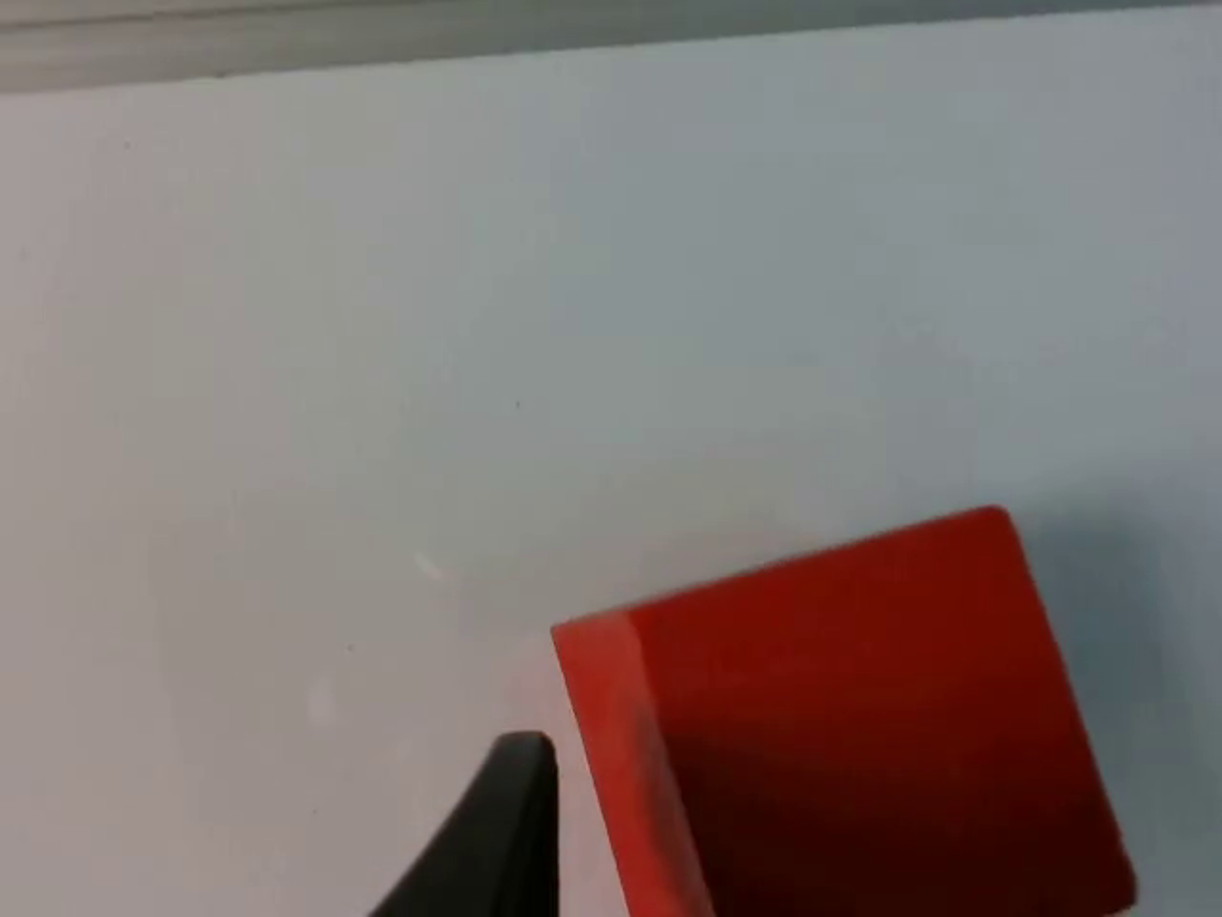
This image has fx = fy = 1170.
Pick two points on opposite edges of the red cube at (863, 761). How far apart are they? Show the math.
True span: about 6.6 cm
Endpoints: (608, 832), (1075, 703)
Span in the image = sqrt((1075 - 608)^2 + (832 - 703)^2) = 484 px
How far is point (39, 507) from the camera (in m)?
0.167
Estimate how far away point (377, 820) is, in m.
0.169
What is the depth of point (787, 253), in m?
0.201
